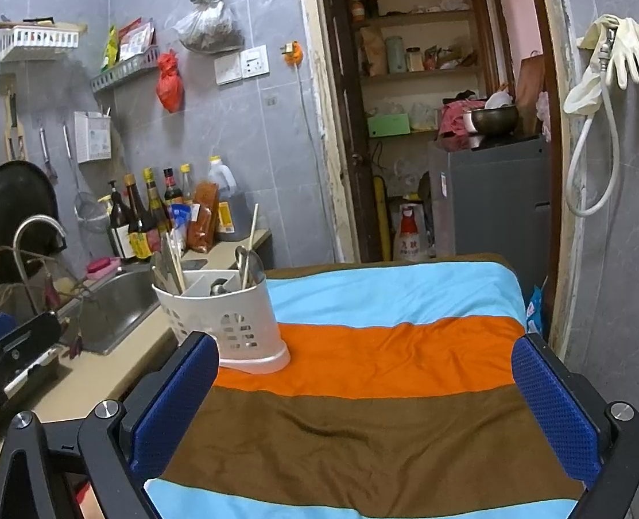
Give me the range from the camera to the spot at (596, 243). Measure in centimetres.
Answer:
I'd say 84.3 cm.
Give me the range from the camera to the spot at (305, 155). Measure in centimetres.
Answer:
I'd say 97.3 cm.
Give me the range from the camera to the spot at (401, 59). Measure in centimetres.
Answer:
I'd say 187.7 cm.
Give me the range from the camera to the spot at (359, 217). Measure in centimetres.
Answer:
I'd say 117.1 cm.
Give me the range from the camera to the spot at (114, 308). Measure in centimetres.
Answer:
I'd say 91.0 cm.
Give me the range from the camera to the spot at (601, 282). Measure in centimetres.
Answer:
I'd say 87.3 cm.
